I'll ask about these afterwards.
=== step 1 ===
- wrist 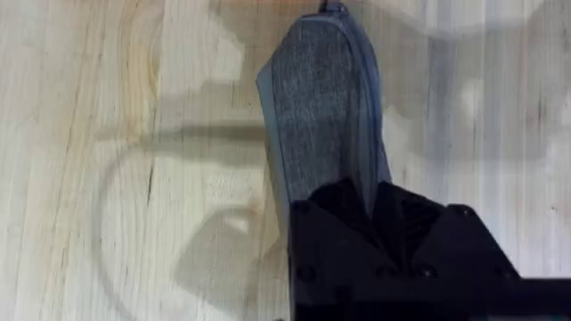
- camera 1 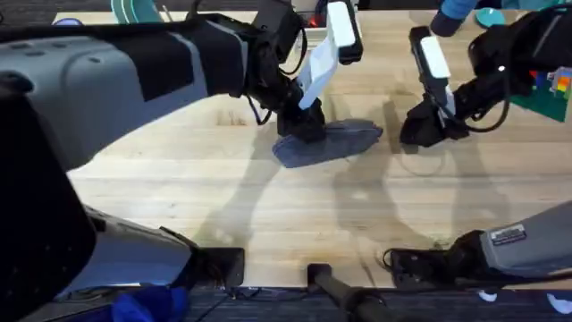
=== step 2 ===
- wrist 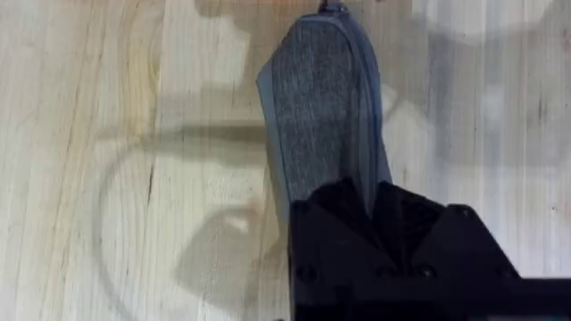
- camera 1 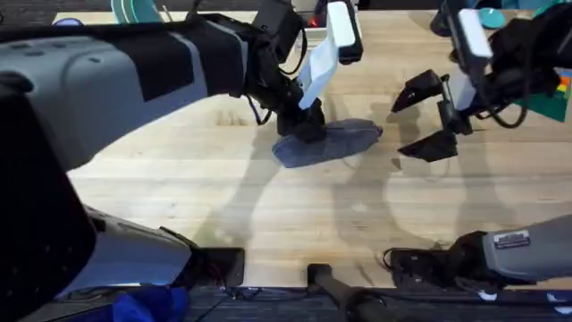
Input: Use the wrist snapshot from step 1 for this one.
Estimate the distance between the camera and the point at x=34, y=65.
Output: 10.1 inches
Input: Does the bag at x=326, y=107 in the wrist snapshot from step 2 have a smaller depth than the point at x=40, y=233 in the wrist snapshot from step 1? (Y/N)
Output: Y
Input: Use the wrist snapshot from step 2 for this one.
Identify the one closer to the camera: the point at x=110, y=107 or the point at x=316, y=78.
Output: the point at x=316, y=78
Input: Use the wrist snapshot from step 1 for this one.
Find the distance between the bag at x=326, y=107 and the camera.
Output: 8.4 inches
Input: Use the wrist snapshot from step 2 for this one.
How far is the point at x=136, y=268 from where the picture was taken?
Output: 10.0 inches
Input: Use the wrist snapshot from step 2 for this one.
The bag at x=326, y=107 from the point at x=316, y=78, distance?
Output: 0.9 inches
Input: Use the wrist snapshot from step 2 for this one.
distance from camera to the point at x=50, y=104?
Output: 10.1 inches
